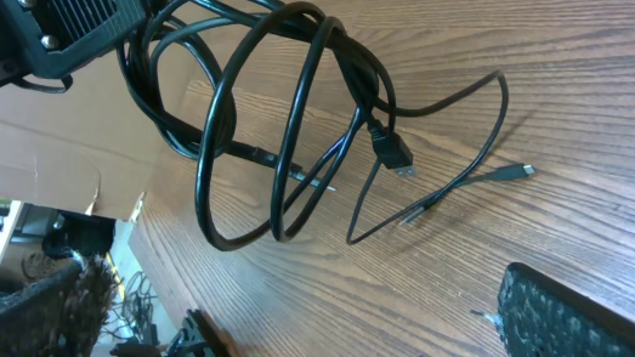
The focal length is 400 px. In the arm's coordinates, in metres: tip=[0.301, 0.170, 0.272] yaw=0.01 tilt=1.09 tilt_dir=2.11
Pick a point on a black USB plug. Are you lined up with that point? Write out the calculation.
Black USB plug: at (390, 148)
Spot straight below the gripper: (588, 308)
Offset right in the image ≈ -0.024 m
Offset up in the image ≈ 0.066 m
Image right, in the arm's axes = (cos(yaw), sin(yaw)) = (cos(0.01), sin(0.01)) = (1.000, 0.010)
Image up, in the arm's axes = (-sin(yaw), cos(yaw)) = (-0.010, 1.000)
Move = offset right × image right + offset up × image up = -0.024 × (1.000, 0.010) + 0.066 × (-0.010, 1.000) = (-0.025, 0.066) m
Target = tip + move = (0.301, 0.170) + (-0.025, 0.066) = (0.276, 0.236) m
Length of the move = √((-0.025)² + 0.066²) = 0.071 m
Lined up (within 0.02 m)? 0.071 ≥ 0.02, so no
